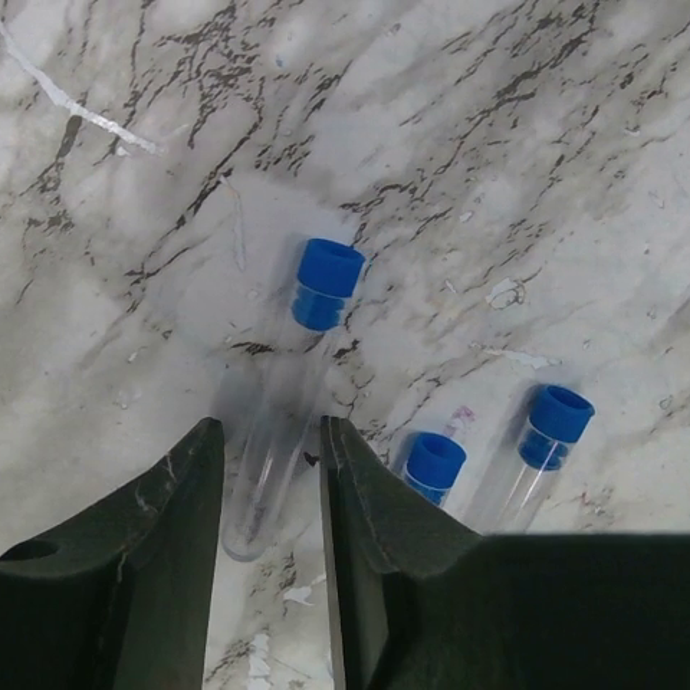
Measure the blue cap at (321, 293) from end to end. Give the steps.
Physical size ≈ 1.9 cm
Edges: (310, 328), (338, 244)
Size in pixels = √((338 − 310)² + (328 − 244)²) = 89 px
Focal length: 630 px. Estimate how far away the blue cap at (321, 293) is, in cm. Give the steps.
Distance = focal length × physical size ÷ size in pixels = 630 × 1.9 ÷ 89 = 13.4 cm
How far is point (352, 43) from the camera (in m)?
0.12
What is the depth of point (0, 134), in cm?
12.0
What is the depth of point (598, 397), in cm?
15.7
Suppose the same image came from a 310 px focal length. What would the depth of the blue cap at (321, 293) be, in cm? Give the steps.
Distance = focal length × physical size ÷ size in pixels = 310 × 1.9 ÷ 89 = 6.6 cm
